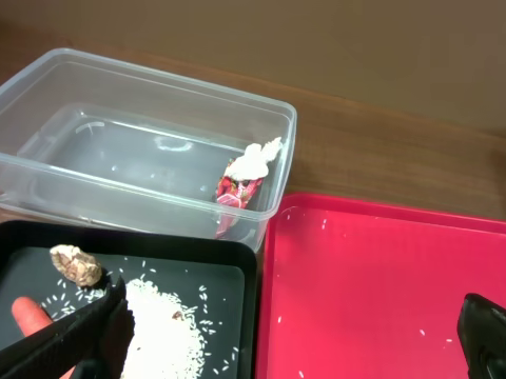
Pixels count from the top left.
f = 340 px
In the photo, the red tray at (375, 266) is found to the right of the gripper.
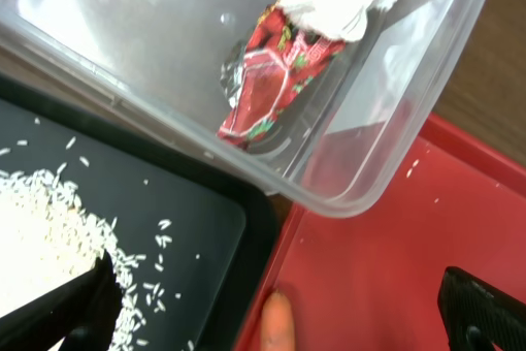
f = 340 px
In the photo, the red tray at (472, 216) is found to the right of the gripper.
